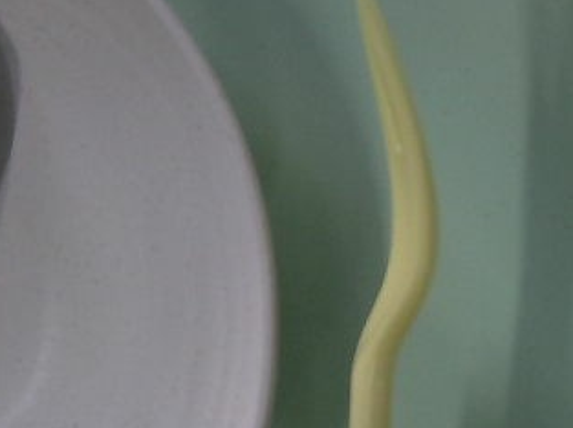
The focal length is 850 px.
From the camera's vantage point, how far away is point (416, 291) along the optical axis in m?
0.161

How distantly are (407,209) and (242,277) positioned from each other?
1.44 inches

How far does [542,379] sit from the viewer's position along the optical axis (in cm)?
17.8

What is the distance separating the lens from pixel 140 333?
200 mm

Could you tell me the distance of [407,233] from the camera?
0.167m

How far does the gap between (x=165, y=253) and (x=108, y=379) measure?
3.4 cm

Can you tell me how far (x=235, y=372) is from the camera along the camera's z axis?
0.181 m

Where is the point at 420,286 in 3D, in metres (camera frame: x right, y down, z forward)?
(0.026, 0.014, 0.162)

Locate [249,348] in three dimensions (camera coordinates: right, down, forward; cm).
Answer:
(-0.8, 2.8, 17.4)

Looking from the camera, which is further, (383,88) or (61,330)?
(61,330)

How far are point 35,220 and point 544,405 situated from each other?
12.6 centimetres

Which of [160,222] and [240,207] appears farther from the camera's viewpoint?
[160,222]

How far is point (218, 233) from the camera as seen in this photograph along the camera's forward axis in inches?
7.33

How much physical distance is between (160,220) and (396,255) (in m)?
0.061

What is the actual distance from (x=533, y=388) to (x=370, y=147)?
0.063 metres

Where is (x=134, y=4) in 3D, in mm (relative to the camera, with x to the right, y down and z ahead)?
(-31, -42, 177)

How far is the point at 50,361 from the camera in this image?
8.11 inches

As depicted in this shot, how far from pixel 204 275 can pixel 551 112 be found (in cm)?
8.3

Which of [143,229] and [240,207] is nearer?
[240,207]

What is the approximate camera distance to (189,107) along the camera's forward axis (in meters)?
0.180

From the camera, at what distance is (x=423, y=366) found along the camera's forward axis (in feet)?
0.609
